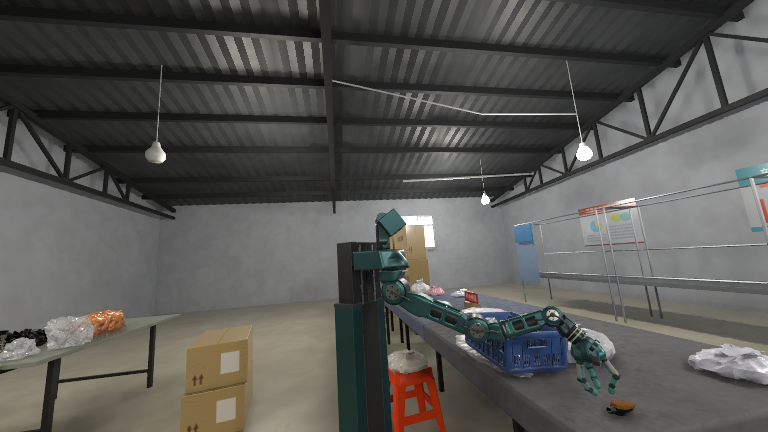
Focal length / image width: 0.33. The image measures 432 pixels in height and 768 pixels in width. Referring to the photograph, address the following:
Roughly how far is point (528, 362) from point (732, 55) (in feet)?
23.07

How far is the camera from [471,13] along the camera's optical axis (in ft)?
13.44

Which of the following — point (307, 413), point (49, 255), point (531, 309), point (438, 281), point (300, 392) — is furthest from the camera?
point (438, 281)

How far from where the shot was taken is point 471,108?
19.829ft

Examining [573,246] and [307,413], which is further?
[573,246]

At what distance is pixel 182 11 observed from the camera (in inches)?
145.20

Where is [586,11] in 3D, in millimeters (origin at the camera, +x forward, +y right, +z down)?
(4227, 3126, -3157)

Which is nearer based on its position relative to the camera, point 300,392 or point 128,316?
point 300,392

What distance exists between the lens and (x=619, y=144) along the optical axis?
642.8 cm

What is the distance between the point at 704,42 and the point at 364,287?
7180 mm

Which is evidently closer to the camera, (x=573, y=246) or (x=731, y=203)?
(x=731, y=203)

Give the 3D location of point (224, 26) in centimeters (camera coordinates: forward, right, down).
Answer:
(383.0, -223.1, -265.1)

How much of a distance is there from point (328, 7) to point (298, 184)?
22.223 feet

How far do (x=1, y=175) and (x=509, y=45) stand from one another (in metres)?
8.96

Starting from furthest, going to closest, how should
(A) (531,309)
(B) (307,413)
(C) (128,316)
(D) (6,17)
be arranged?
(C) (128,316), (D) (6,17), (A) (531,309), (B) (307,413)

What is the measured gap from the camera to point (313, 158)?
23.783 feet

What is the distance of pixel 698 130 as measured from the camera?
5.03 m

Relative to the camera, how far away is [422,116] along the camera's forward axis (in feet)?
20.08

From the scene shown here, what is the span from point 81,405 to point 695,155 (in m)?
9.59

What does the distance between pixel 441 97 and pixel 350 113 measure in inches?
75.62

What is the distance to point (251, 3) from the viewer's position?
366.6cm

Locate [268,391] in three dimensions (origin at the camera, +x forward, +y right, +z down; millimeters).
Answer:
(2747, -1159, 1761)

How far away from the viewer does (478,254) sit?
10.59m
